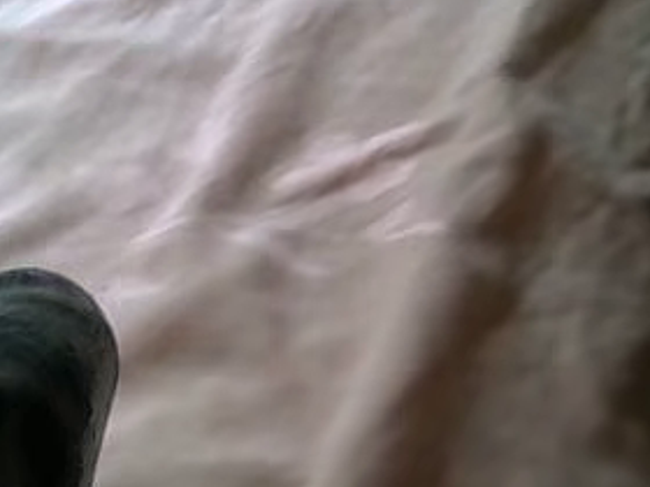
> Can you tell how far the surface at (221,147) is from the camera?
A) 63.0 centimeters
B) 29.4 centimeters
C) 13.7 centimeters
B) 29.4 centimeters
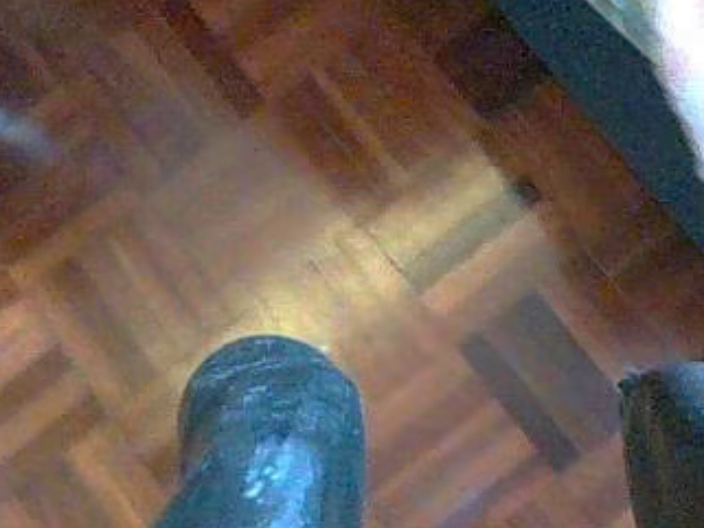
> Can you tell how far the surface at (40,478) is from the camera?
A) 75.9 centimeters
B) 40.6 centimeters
A) 75.9 centimeters
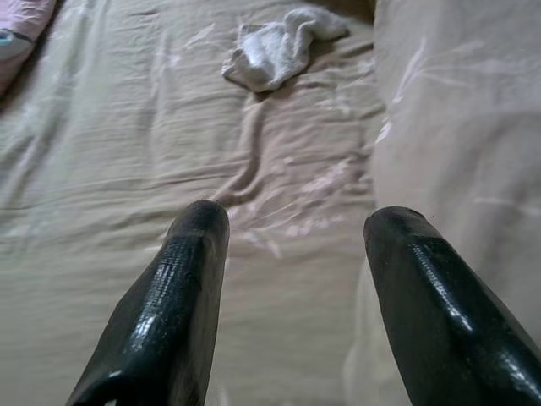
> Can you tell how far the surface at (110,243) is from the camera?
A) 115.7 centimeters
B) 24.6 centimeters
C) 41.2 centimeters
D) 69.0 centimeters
C) 41.2 centimeters
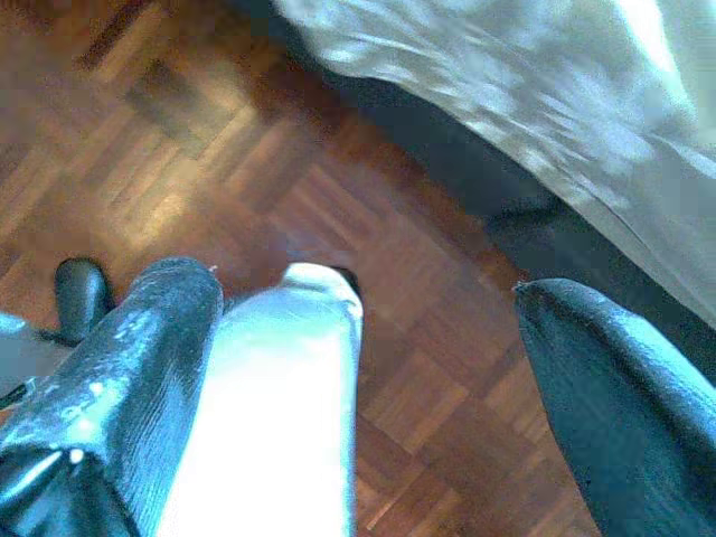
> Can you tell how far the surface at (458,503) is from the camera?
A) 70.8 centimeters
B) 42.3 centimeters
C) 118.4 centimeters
A) 70.8 centimeters
